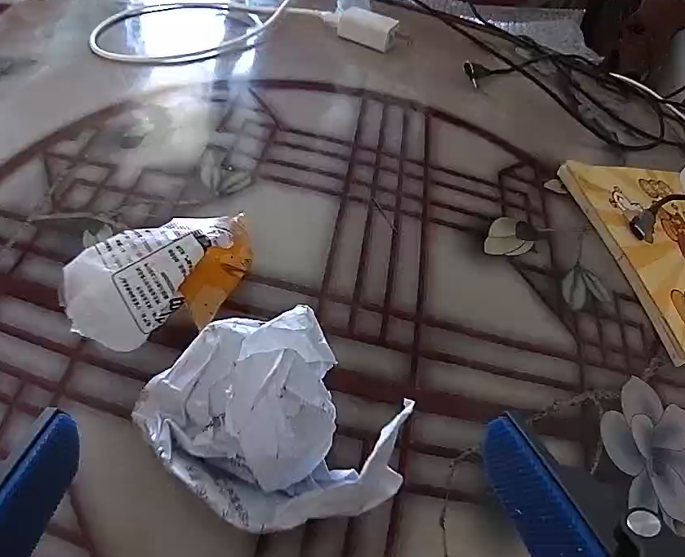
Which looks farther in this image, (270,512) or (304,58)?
(304,58)

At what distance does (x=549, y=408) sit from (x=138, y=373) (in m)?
0.171

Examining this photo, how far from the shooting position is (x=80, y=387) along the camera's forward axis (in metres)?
0.167

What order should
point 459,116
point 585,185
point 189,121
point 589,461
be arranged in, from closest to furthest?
point 589,461 < point 189,121 < point 585,185 < point 459,116

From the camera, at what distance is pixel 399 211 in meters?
0.257

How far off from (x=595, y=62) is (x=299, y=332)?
0.609 metres

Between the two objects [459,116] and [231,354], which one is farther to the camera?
[459,116]

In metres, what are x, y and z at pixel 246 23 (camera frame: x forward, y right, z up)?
(0.365, -0.073, 0.208)

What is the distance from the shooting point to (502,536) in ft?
0.540

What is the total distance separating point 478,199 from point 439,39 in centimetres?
21.3

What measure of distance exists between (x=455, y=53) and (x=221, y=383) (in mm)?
372

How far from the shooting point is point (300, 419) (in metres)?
0.117

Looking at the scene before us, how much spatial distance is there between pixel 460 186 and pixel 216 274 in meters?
0.162

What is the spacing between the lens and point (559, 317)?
0.773 feet

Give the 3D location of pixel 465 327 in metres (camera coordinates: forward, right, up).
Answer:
(0.220, 0.055, -0.022)

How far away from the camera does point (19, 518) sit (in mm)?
71

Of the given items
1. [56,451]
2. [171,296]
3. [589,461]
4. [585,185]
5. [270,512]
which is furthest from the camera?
[585,185]

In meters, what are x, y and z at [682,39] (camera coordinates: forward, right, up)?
(0.537, 0.499, 0.333)

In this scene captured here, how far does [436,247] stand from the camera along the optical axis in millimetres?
247

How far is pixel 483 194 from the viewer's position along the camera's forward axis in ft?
0.921

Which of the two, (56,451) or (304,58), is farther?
(304,58)

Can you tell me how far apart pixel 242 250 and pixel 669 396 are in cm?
22.7

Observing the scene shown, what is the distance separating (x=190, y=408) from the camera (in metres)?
0.130
